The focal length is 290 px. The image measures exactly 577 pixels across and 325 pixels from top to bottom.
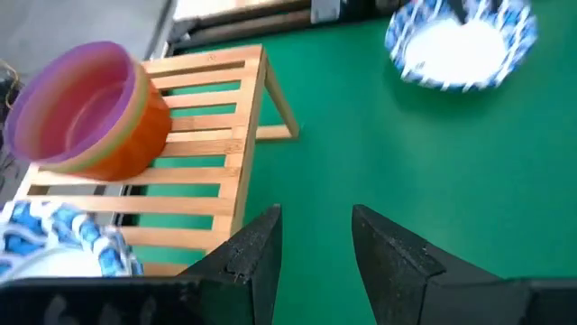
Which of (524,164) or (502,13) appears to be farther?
(502,13)

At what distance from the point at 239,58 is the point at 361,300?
11.65 inches

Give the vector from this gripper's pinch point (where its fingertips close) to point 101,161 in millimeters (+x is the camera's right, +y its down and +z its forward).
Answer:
(-157, -22, 114)

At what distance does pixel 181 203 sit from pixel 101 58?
6.01 inches

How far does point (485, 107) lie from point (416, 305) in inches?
16.08

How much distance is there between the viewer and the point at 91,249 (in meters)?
0.198

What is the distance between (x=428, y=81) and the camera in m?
0.373

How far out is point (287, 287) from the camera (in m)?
0.358

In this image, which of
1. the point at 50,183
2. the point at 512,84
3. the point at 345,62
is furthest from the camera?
the point at 345,62

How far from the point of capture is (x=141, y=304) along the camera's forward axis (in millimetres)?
36

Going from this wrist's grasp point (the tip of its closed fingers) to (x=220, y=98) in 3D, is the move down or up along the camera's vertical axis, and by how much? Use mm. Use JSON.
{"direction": "up", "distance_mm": 83}

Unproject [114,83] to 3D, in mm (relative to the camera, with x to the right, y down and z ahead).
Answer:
(-168, -78, 277)

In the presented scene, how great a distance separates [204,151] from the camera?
25.9 centimetres

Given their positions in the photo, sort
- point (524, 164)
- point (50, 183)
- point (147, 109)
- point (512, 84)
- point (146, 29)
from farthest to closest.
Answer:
point (146, 29) > point (512, 84) > point (524, 164) > point (50, 183) > point (147, 109)

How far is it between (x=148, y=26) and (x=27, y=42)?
3.887 feet

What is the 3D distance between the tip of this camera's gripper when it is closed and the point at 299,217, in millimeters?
284

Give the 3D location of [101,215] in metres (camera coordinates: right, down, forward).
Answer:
(-0.176, 0.046, 0.269)

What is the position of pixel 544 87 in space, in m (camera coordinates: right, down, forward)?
(0.328, -0.101, 0.373)

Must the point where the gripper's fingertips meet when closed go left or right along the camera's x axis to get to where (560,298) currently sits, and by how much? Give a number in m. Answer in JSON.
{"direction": "right", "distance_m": 0.023}

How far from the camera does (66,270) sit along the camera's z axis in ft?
0.732

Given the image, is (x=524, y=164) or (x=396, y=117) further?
(x=396, y=117)

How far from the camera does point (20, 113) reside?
24.3cm

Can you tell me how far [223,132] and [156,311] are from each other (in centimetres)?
23.7

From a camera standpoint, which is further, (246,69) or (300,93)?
(300,93)

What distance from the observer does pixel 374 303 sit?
0.086 m

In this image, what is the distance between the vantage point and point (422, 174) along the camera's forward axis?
36.9 centimetres

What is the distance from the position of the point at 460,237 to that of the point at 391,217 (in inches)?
3.03
